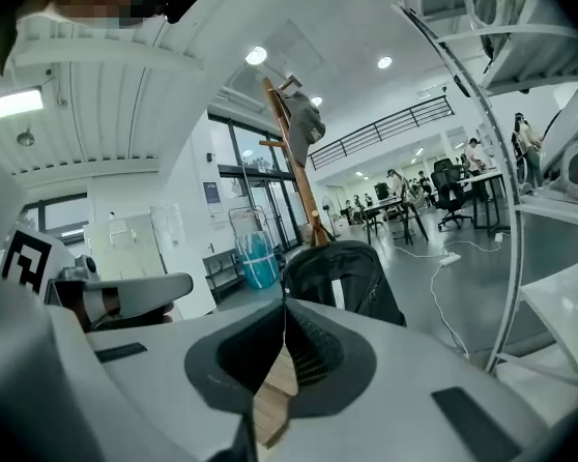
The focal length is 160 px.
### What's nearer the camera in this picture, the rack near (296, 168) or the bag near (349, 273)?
The bag.

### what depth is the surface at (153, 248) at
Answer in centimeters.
166.8 centimeters.

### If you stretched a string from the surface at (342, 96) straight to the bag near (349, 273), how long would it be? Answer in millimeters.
6455 millimeters.

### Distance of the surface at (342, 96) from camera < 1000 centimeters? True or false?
True.

